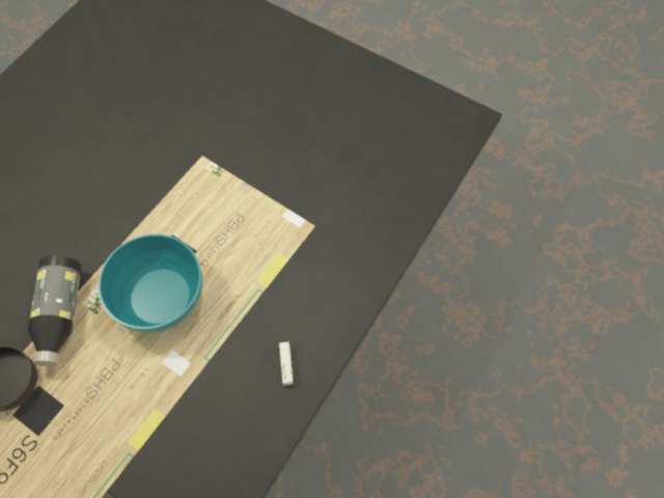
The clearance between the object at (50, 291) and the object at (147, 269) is 0.046 metres.
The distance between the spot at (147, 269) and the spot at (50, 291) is 0.136 metres.
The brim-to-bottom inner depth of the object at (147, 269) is 0.062 metres.
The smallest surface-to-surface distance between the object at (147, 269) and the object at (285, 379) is 0.126 metres.
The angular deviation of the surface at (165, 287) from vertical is 90 degrees.
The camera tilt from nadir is 25 degrees.
